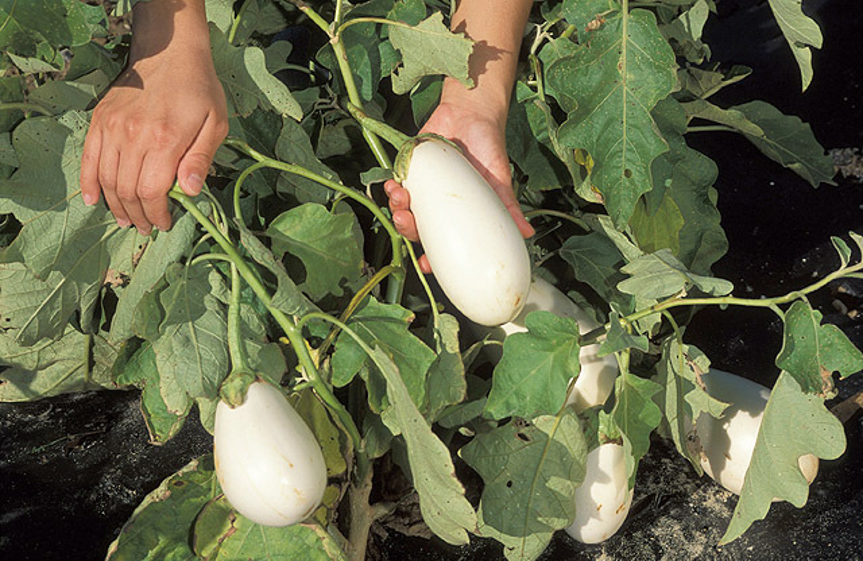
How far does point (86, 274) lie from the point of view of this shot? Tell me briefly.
I'd estimate 120.3 cm.
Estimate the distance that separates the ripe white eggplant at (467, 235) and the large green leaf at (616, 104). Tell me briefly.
I get 16.8 cm.
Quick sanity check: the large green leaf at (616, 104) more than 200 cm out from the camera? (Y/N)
N
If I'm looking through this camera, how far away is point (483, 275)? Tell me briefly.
Somewhere near 108.3 cm.
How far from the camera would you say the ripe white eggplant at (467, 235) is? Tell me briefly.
Roughly 108.0 cm.
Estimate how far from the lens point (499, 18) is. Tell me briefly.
Roughly 124.4 cm.
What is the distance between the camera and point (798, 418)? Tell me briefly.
Roughly 113.4 cm.
